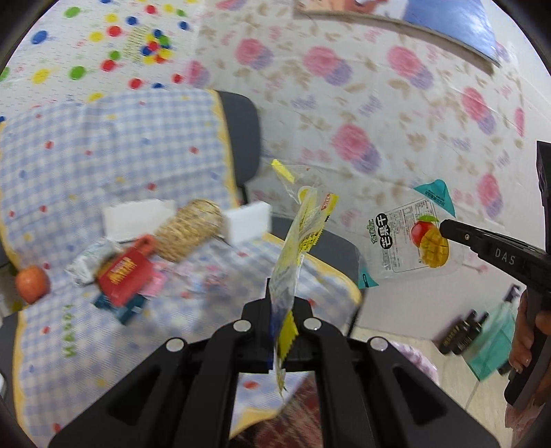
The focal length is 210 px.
Estimate the camera's range to the blue checked cloth @ (103, 155).
[a] 0.291m [b] 0.423m
Answer: [a] 0.291m
How do point (236, 317) and point (313, 52) compare, which is closer to the camera?
[a] point (313, 52) [b] point (236, 317)
Answer: [b] point (236, 317)
Estimate how far from the lens the woven roll @ (188, 229) is.
[a] 0.493m [b] 0.344m
Answer: [b] 0.344m
From where this photo was taken, how far away is the red packet @ (124, 276)?
[a] 0.108m [b] 0.227m
Answer: [b] 0.227m
